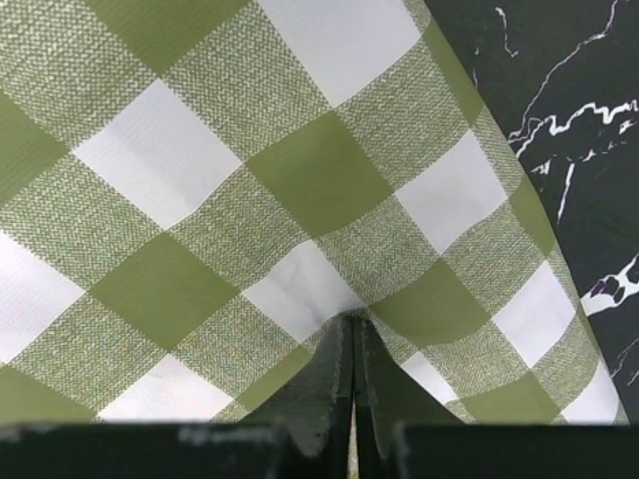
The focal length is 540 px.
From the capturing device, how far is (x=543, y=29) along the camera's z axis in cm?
13.4

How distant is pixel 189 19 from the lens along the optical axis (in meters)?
0.106

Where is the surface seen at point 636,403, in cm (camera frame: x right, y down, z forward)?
(13.3, 6.8, 21.1)

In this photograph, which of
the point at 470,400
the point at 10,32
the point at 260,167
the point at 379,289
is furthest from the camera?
the point at 470,400

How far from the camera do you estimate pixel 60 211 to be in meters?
0.117

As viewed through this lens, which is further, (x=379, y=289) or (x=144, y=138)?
(x=379, y=289)

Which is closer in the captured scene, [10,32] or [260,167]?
[10,32]

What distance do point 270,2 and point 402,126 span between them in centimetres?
4.0

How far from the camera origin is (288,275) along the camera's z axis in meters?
0.138

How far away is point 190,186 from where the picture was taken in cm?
12.2

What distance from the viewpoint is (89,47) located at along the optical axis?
4.12 inches

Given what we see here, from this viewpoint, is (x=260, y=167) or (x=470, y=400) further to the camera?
(x=470, y=400)

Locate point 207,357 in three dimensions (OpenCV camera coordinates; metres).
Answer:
(-0.029, 0.031, 0.142)

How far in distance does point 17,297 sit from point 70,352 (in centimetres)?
1.8

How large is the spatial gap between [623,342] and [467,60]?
5.11 inches

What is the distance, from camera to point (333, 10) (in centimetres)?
11.2

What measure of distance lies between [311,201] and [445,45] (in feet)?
0.158

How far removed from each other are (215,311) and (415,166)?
62mm

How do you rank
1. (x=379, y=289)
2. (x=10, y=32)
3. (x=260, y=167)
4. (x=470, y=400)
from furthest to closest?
(x=470, y=400)
(x=379, y=289)
(x=260, y=167)
(x=10, y=32)

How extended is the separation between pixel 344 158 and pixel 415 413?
65 mm

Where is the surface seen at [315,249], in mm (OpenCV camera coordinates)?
(-1, 3, 136)

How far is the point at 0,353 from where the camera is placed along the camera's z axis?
126mm

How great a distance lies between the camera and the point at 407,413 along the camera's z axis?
0.268ft
